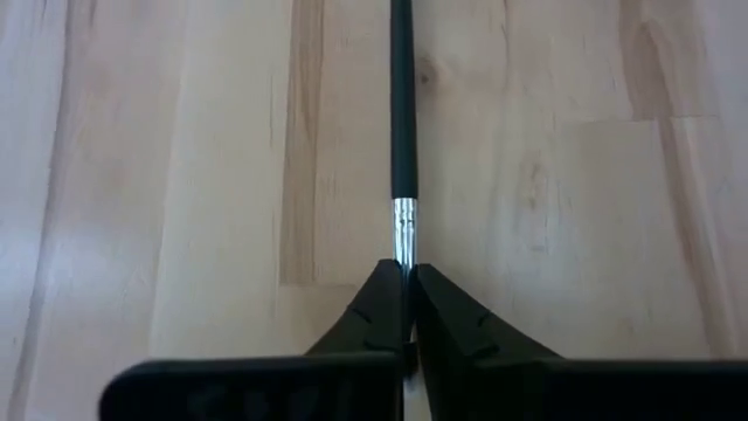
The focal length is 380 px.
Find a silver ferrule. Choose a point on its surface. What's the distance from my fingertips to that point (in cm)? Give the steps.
Where the fingertips would meet: pixel (412, 280), depth ≈ 11.0 cm
Silver ferrule: pixel (403, 205), depth ≈ 9.9 cm
Forward = object depth - fingertip depth = 9.9 - 11.0 = -1.1 cm
Right of the fingertips ≈ -0.3 cm
Down from the fingertips ≈ -2.1 cm
Total distance = √(forward² + right² + down²) = √((-1.1)² + (-0.3)² + (-2.1)²) = 2.4 cm
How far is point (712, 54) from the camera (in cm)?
9.7
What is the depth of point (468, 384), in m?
0.060
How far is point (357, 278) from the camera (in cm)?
10.2
